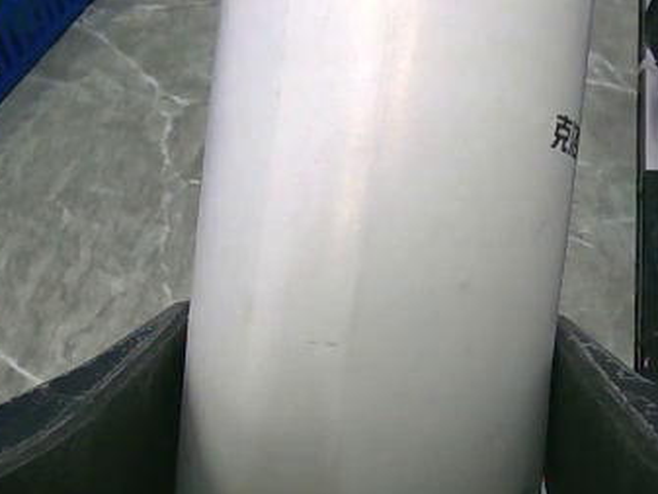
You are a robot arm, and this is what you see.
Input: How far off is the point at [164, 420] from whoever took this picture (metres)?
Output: 0.120 metres
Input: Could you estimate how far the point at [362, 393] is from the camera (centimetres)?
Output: 10.0 centimetres
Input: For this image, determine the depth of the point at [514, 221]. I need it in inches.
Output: 4.1 inches
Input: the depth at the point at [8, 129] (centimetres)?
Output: 58.4 centimetres
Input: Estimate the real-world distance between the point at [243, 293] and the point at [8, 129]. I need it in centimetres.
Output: 53.4 centimetres
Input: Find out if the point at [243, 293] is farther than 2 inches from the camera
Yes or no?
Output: Yes
